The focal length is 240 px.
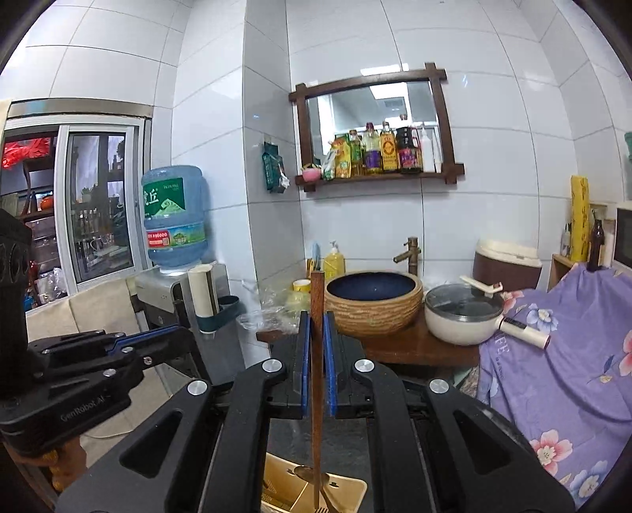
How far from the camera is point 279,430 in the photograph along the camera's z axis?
42.4 cm

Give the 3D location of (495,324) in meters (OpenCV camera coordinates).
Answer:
(0.532, 0.204, 0.550)

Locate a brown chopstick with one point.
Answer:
(316, 374)

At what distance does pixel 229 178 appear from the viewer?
2.840 ft

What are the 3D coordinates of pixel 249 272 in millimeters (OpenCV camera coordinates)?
(-252, 68, 917)

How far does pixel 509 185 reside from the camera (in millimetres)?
782

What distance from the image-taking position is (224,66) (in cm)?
77.3

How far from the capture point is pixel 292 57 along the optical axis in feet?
3.41

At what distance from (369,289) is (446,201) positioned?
51.3cm

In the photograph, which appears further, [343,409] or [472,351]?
[472,351]

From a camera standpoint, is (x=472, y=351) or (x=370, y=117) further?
(x=370, y=117)

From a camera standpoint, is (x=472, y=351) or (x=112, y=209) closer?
(x=472, y=351)

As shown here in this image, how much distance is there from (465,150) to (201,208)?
113.5 centimetres

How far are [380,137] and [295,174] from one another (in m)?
0.46

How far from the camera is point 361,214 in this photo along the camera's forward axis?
1.10m

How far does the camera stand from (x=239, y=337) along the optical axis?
1.03m

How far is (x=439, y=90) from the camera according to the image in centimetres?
78.4

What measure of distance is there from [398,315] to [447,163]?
0.66 meters
